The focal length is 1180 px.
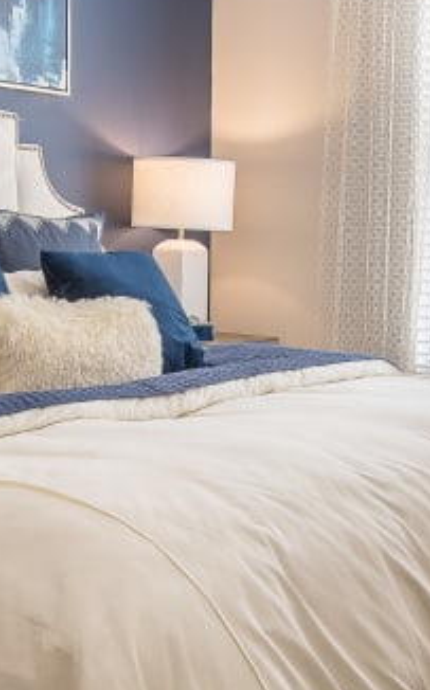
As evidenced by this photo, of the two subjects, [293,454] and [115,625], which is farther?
[293,454]

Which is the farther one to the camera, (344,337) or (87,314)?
(344,337)

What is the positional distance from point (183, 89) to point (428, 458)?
3065 millimetres

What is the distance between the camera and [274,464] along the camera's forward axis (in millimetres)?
1832

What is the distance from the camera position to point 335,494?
1.79 metres

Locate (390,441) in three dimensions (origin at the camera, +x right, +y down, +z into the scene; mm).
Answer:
(311, 171, 2087)

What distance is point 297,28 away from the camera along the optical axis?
469cm

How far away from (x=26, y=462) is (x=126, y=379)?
85 centimetres

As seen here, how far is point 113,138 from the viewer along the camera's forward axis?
177 inches

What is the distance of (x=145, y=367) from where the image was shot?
2651mm

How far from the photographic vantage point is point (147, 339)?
268 cm

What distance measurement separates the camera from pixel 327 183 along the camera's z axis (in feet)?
14.8

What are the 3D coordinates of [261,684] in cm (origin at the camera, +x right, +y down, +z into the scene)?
(6, 41, 141)

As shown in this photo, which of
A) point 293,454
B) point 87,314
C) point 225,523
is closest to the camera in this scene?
point 225,523

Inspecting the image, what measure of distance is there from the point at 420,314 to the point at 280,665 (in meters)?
3.02

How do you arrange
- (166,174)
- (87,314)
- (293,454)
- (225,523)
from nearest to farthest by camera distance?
(225,523) < (293,454) < (87,314) < (166,174)

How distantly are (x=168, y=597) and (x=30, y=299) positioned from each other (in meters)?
1.34

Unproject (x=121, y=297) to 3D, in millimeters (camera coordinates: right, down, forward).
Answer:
(-225, -114, 2836)

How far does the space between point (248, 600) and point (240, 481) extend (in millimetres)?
275

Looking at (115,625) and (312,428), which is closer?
(115,625)

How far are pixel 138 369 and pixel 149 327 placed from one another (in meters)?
0.12

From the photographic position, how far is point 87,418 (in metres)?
2.20

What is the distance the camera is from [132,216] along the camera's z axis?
4.43 m
